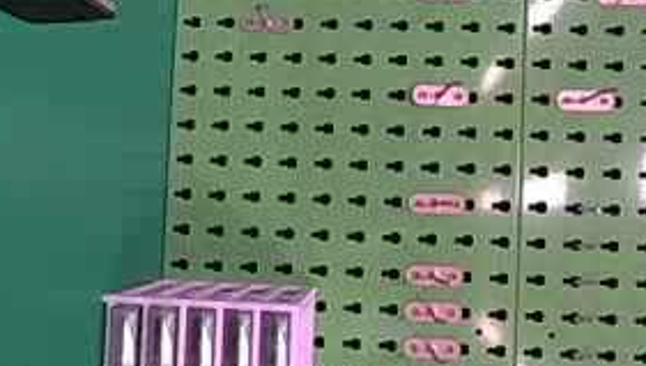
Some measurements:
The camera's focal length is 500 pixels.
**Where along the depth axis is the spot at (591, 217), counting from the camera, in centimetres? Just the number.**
65.8

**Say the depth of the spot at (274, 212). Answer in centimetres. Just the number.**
70.6

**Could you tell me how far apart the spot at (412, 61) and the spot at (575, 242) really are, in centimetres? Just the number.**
34.3

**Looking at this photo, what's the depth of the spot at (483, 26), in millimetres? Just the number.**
690

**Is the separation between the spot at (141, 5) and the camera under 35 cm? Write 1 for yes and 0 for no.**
0

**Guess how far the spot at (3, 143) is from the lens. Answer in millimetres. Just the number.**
421

